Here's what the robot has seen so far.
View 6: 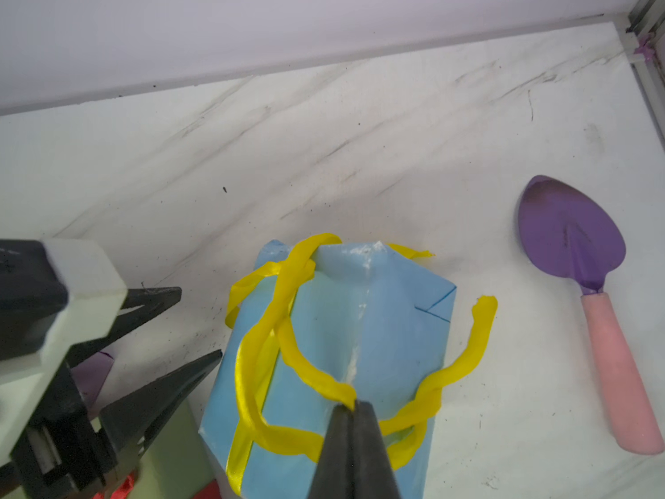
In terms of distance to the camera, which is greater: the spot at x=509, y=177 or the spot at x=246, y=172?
the spot at x=246, y=172
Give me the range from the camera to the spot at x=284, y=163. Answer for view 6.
approx. 33.9 centimetres
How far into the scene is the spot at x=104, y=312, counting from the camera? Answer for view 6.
approx. 12.3 centimetres
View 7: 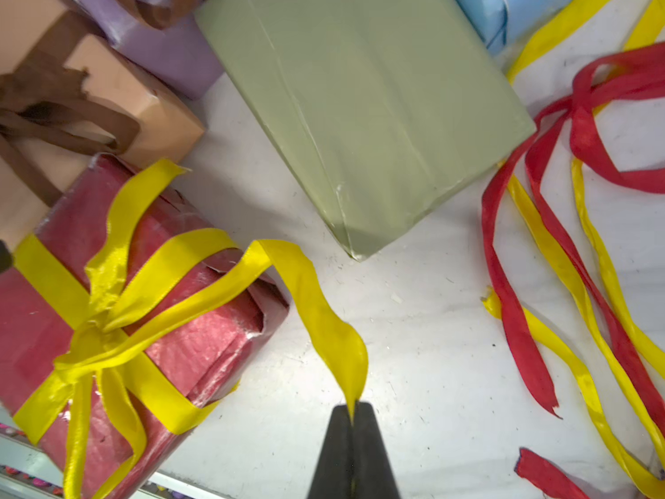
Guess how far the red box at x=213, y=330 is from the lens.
approx. 16.8 centimetres
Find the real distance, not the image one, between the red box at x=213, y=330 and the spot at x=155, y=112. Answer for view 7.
approx. 12.8 centimetres
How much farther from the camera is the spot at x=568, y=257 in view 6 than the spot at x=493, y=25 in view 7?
6.5 centimetres
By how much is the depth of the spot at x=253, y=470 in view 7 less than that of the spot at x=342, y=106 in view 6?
10.3 centimetres
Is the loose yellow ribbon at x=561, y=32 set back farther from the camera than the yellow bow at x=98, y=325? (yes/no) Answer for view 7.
yes
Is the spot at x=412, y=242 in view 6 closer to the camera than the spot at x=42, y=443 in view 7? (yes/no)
no
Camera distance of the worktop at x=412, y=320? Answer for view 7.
approx. 23.1 centimetres
